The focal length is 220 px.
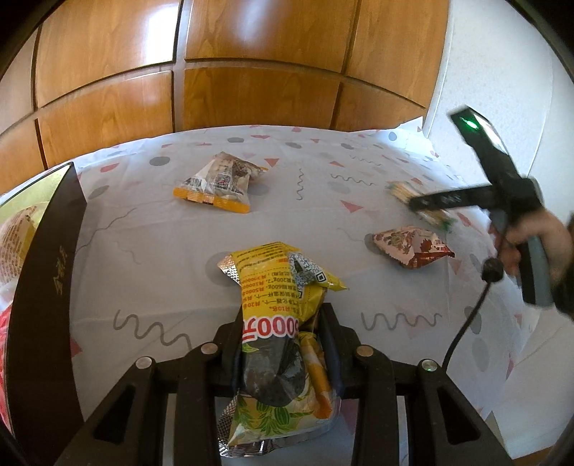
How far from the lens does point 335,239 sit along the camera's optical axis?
18.4cm

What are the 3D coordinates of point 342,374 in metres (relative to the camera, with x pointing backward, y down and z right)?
(-0.067, 0.043, 0.020)

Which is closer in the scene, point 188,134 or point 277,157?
point 277,157

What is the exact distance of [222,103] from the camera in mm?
382

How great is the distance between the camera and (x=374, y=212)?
23.3cm

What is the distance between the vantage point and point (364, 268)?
16.2 cm

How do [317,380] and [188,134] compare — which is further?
[188,134]

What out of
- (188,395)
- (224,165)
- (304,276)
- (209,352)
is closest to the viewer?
(188,395)

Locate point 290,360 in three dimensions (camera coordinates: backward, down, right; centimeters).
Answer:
(-7.8, 4.2, 0.2)

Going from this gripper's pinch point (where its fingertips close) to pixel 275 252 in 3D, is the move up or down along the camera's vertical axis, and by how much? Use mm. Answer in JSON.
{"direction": "up", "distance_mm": 34}

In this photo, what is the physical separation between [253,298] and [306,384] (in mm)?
43

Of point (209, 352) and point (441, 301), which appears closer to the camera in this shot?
point (209, 352)

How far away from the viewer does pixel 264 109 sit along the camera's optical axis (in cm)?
42.4

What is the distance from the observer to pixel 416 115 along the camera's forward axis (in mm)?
540

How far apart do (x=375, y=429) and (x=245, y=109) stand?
0.526 m

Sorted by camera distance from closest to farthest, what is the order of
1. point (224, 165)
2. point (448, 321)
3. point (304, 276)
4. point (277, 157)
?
1. point (304, 276)
2. point (448, 321)
3. point (224, 165)
4. point (277, 157)

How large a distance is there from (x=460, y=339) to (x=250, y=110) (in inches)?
20.60

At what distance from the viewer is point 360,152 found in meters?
0.406

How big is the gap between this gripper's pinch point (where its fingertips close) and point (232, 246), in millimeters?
61

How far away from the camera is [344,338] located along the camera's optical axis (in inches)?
3.33

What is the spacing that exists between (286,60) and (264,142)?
9.00 inches

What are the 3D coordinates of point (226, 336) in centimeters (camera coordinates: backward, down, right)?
(-8.6, 3.7, -2.5)

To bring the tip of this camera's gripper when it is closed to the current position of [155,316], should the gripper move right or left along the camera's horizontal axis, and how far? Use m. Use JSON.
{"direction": "left", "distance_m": 0.074}

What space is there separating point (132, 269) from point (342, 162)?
330mm

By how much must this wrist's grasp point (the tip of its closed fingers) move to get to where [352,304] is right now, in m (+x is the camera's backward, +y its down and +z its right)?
(-0.006, 0.000, 0.044)

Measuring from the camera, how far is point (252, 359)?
7.6cm

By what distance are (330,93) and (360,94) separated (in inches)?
3.66
